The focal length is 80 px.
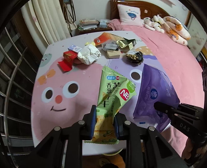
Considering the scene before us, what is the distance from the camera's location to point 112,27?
888 millimetres

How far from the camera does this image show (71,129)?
0.064 m

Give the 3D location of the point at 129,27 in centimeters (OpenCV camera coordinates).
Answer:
(34.3, -75.8, 82.4)

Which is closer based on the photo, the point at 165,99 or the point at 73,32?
the point at 165,99

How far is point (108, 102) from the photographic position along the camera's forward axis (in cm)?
10.3

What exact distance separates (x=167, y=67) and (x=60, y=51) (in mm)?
796

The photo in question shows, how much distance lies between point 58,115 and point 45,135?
10.9cm

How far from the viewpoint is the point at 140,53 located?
298 millimetres

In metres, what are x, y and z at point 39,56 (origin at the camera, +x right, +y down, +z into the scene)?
(-0.617, -0.271, 0.550)

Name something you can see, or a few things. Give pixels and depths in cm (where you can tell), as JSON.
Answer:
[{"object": "red box", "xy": [69, 56], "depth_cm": 30.2}, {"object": "metal window grille", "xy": [11, 72]}, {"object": "pink bed", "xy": [175, 54]}, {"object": "green snack packet", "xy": [112, 93], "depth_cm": 10.7}, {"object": "clear bag", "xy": [110, 46]}, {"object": "tan box", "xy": [114, 54], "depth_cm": 32.9}]

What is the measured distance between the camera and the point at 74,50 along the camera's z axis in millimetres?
331

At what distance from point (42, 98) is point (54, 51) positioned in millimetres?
301

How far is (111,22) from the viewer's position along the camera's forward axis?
91.0 centimetres

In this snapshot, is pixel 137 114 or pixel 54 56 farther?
pixel 54 56

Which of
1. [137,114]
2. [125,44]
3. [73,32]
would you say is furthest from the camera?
[73,32]

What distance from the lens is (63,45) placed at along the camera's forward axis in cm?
42.1

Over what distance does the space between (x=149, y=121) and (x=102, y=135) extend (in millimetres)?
201

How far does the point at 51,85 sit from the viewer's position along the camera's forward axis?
0.288 metres
